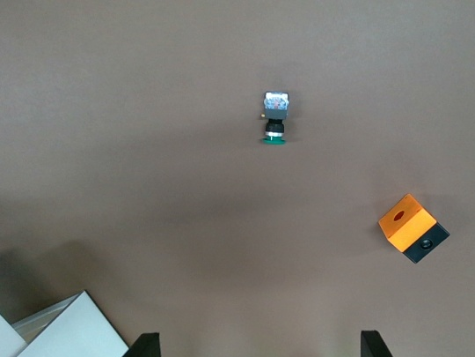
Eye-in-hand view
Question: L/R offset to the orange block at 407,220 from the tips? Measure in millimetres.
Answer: 204 millimetres to the right

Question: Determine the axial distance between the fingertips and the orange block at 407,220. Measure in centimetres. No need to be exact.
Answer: around 36 centimetres

